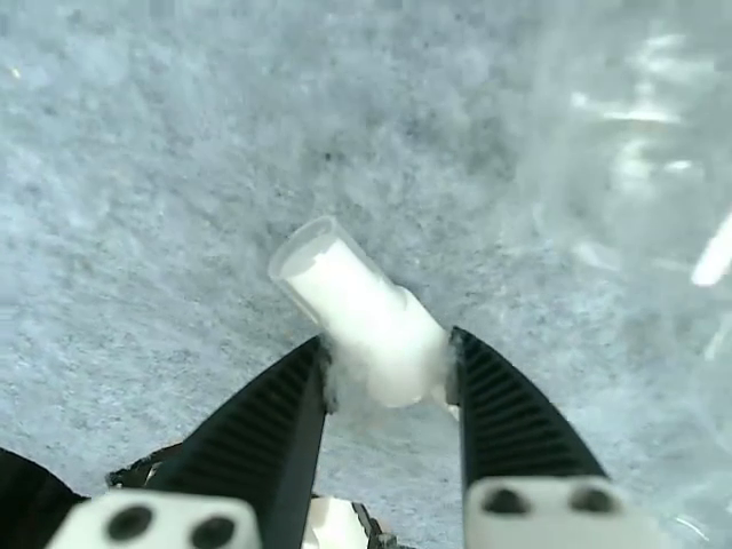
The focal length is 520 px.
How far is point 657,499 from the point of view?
0.601ft

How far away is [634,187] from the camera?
0.323 feet

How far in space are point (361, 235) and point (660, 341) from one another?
7.8cm

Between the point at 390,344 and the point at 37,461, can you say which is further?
the point at 37,461

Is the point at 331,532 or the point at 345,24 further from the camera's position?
the point at 331,532

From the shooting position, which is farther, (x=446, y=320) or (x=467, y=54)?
(x=446, y=320)

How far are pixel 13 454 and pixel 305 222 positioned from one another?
9.41 inches

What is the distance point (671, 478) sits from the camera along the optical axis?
6.76 inches

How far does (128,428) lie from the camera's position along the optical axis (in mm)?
213

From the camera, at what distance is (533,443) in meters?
0.09

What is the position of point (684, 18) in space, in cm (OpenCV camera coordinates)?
(4.7, -3.8, 7.6)

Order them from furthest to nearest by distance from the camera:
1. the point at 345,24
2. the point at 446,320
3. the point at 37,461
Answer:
the point at 37,461 → the point at 446,320 → the point at 345,24

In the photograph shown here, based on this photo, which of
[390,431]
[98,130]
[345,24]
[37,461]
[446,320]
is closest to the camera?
[345,24]

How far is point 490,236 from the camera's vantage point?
112 millimetres

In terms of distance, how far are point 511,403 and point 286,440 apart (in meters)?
0.04

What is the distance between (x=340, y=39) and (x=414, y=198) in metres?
0.04

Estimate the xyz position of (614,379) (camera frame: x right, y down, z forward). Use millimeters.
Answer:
(67, 29, 140)

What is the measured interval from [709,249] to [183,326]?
13.7 centimetres

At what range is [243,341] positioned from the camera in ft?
0.51

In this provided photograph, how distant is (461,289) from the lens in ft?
0.41

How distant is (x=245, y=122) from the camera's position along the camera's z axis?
10.2cm

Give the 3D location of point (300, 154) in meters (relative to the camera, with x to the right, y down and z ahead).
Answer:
(-0.014, -0.024, 0.105)

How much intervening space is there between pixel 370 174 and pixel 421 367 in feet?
0.15
